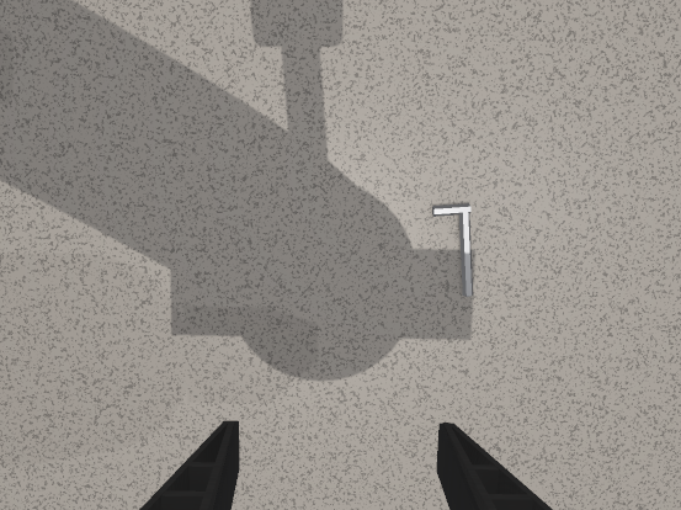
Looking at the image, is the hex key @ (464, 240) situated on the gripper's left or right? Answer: Right
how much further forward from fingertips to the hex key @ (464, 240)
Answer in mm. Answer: About 88mm
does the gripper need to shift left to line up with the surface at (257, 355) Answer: Yep
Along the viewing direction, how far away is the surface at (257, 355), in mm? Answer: About 260mm
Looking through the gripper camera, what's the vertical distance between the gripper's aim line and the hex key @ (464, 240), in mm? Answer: 43mm up
